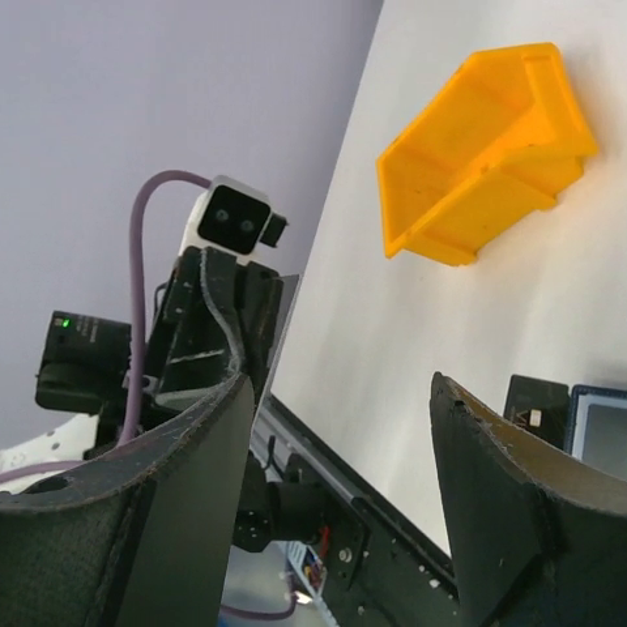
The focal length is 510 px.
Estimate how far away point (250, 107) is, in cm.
77.5
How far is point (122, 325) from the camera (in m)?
0.366
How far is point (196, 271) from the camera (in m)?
0.312
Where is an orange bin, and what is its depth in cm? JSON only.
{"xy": [503, 140], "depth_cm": 47.2}
